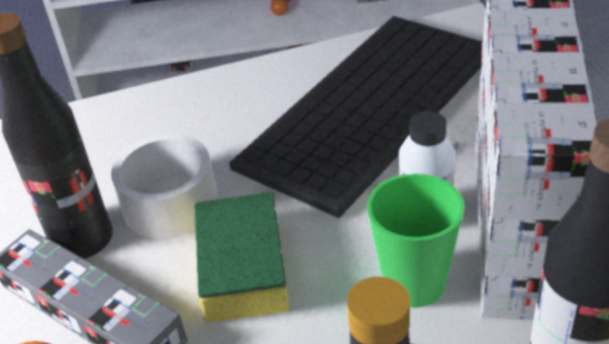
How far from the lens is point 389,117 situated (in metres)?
0.85

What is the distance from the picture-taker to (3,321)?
71.1 cm

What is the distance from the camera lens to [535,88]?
2.000 ft

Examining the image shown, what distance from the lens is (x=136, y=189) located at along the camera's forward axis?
815 millimetres

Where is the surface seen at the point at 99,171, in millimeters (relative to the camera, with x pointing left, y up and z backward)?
(208, 1, -850)

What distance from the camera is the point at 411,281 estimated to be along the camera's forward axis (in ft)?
2.16

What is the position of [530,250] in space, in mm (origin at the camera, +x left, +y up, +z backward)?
(-163, -57, -617)

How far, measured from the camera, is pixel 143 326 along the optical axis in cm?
64.9

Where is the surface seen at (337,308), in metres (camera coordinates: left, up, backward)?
(-0.027, -0.112, -0.694)

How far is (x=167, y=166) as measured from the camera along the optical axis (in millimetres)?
824

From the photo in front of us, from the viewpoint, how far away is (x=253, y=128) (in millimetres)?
880

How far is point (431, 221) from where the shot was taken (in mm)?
691
